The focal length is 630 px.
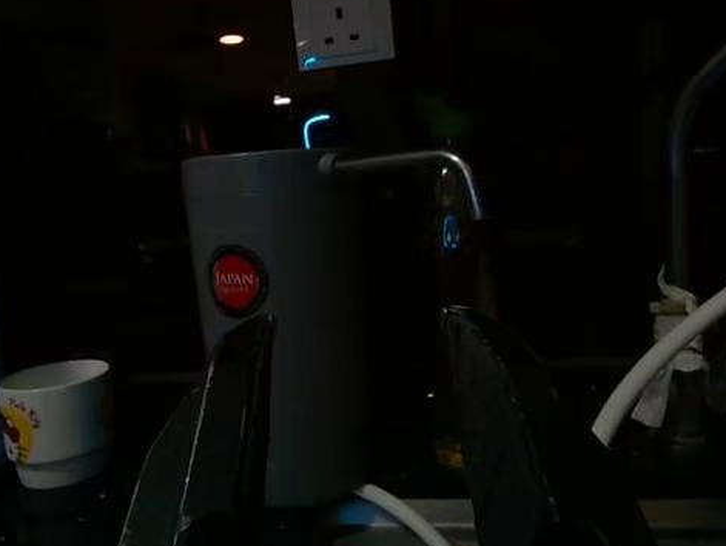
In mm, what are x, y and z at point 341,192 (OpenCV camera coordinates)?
(-16, -55, 422)

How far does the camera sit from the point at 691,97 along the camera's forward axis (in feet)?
1.443

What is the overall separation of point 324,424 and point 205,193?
0.575ft

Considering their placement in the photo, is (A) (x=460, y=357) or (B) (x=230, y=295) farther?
(B) (x=230, y=295)

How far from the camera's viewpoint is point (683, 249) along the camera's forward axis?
469 mm

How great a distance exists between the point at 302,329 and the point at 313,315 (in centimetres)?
1.2

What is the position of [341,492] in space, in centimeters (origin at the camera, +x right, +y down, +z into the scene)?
(-1.7, 15.2, 44.9)

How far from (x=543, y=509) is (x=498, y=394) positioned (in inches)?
0.75

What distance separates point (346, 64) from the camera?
0.519 metres

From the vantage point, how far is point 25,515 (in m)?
0.462

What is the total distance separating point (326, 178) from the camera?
1.356 feet

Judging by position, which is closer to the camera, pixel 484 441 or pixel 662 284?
pixel 484 441

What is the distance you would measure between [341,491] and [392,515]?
38mm

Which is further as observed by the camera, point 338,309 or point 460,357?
point 338,309

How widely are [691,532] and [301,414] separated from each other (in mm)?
261

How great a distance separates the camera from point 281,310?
40.8 cm

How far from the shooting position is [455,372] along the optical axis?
10.5 centimetres

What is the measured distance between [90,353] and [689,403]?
19.45 inches

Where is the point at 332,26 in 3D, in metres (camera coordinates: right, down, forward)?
(-0.027, -0.205, 0.515)

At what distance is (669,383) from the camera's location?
454mm

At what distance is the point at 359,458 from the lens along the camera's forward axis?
18.12 inches
